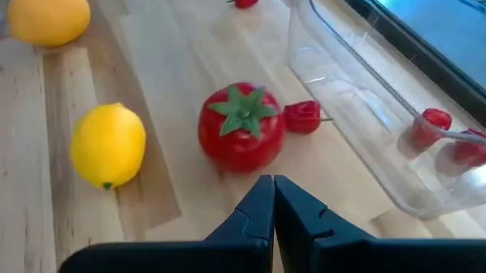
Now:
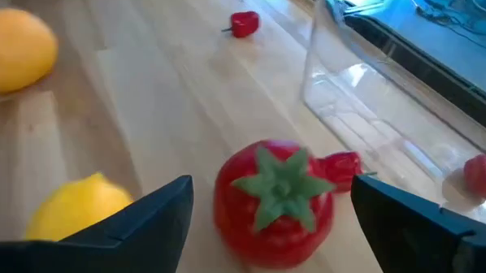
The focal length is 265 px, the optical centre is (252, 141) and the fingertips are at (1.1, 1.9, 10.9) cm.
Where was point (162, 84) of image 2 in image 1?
[171, 44]
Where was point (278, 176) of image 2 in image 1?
[241, 104]
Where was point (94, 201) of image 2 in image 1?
[116, 117]
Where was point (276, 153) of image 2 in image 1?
[242, 89]
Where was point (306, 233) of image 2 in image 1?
[258, 144]
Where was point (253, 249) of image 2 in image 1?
[223, 154]
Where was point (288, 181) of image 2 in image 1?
[247, 107]
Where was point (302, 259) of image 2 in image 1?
[257, 165]
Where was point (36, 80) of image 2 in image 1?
[75, 38]
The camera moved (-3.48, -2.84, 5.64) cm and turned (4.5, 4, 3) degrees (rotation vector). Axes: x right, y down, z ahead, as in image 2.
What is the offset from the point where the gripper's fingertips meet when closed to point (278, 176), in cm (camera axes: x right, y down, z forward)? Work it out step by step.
In image 1: (241, 104)
Lens distortion: small
Without the rotation = (241, 104) rotated by (-4.5, -4, -3) degrees = (221, 126)
Parallax in x = 221 - 278 = -57 px
Pixels from centre = 221 - 252 = -31 px
Depth = (focal length * move right - pixels from centre * move ahead) / parallax = (265 * (-3.48) - (-31) * 5.64) / (-57) = (-922.2 - (-174.84)) / (-57) = -747.36 / (-57) = 13.1 cm
Right of the camera = (x - centre x) * depth / focal length = (278 - 252) * 13.1 / 265 = 1.3 cm
Down from the camera = (y - centre y) * depth / focal length = (176 - 141) * 13.1 / 265 = 1.7 cm
From the fingertips = (right, down, depth) - fingertips = (1.3, 1.7, 13.1) - (1.1, 1.9, 10.9) = (0.2, -0.2, 2.2) cm
Is that point where the fingertips would close? no
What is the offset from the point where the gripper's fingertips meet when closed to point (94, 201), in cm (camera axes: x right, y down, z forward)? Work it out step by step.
In image 1: (116, 117)
Lens distortion: small
Without the rotation = (116, 117) rotated by (-4.5, -4, -3) degrees = (92, 145)
Parallax in y = 145 - 201 = -56 px
Pixels from centre = 145 - 141 = 4 px
Depth = (focal length * move down - pixels from centre * move ahead) / parallax = (265 * (-2.84) - 4 * 5.64) / (-56) = (-752.6 - 22.56) / (-56) = -775.16 / (-56) = 13.8 cm
Right of the camera = (x - centre x) * depth / focal length = (94 - 252) * 13.8 / 265 = -8.2 cm
Down from the camera = (y - centre y) * depth / focal length = (201 - 141) * 13.8 / 265 = 3.1 cm
From the fingertips = (right, down, depth) - fingertips = (-8.2, 3.1, 13.8) - (1.1, 1.9, 10.9) = (-9.3, 1.2, 2.9) cm
Is that point where the fingertips would close? no
